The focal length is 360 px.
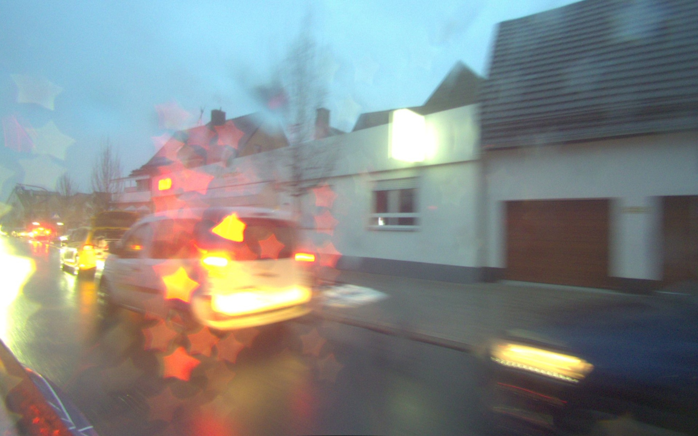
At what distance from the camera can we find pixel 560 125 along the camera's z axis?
28.3ft

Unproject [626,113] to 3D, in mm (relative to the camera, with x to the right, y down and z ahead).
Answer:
(6293, -2235, 8061)

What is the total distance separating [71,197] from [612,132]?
4412 cm

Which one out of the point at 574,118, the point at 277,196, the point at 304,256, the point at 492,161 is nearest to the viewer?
the point at 304,256

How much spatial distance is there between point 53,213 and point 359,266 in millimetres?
42642

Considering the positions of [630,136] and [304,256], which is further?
[630,136]

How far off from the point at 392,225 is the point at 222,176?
1096cm

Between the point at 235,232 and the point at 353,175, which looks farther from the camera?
the point at 353,175

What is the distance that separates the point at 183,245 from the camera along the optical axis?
4829 millimetres

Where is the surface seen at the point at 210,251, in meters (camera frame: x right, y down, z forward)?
(-1.56, 0.40, 4.27)

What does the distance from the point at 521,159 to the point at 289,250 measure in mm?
6969

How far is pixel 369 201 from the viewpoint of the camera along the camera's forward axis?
12.1 m

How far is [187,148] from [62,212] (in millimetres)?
19303

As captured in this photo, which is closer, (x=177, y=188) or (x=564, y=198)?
(x=564, y=198)

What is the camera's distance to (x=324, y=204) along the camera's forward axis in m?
13.7

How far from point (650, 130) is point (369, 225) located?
7.46 metres

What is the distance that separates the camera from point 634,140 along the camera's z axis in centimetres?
798

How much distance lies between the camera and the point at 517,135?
910 cm

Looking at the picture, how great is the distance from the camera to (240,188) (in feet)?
55.0

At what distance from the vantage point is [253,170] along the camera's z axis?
1687 cm

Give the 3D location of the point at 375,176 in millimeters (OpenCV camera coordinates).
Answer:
(1043, -1275, 11927)

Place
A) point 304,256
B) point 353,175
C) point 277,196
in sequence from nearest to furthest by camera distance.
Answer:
1. point 304,256
2. point 353,175
3. point 277,196

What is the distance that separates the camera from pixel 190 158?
29.5m
